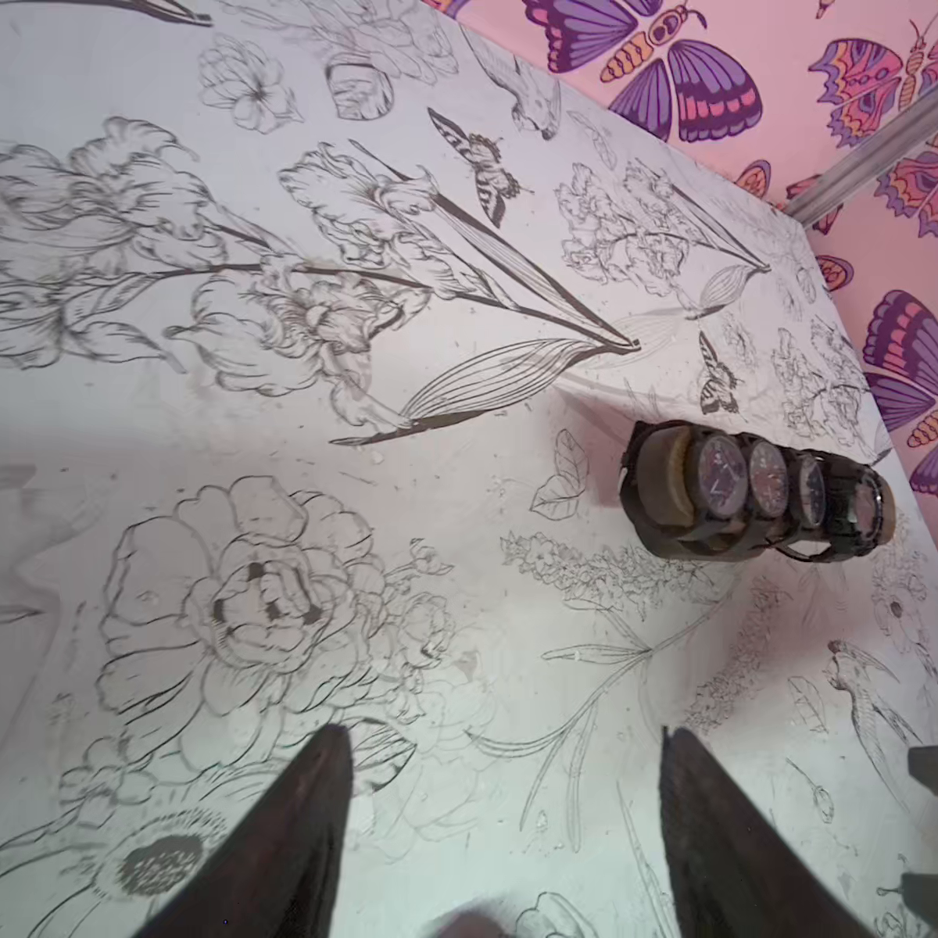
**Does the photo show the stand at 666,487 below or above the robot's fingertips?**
Above.

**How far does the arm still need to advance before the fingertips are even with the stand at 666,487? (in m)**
0.163 m.

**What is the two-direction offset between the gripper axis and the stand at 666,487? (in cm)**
7.7 cm to the right / 4.0 cm down.

